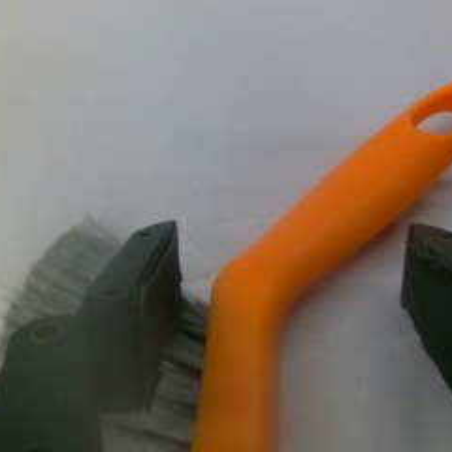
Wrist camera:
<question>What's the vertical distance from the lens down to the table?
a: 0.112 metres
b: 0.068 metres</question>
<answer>a</answer>
